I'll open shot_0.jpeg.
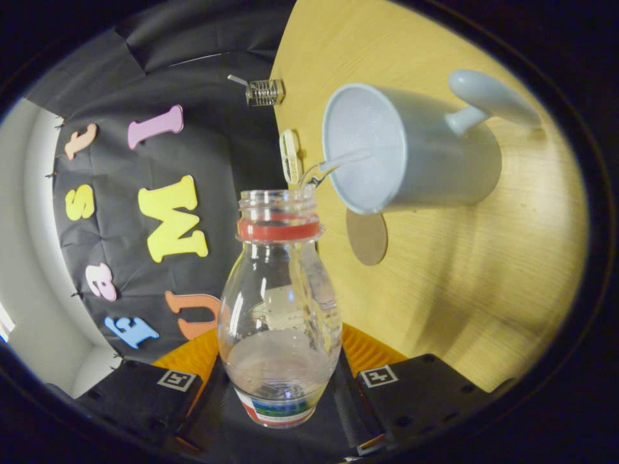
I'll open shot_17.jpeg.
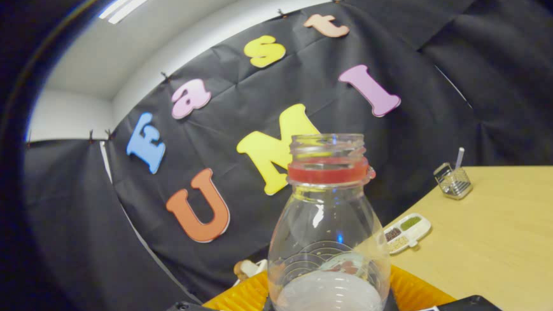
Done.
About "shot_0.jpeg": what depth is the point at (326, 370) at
around 0.084 metres
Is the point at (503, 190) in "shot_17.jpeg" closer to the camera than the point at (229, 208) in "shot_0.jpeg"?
yep
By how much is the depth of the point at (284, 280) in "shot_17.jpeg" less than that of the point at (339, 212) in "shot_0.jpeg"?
0.272 metres
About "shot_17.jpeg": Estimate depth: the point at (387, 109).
around 0.772 metres
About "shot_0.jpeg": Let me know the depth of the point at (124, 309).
around 0.710 metres
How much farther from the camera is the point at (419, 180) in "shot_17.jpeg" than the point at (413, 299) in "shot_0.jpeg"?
0.484 metres
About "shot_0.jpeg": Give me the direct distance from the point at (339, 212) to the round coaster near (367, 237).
around 0.100 metres
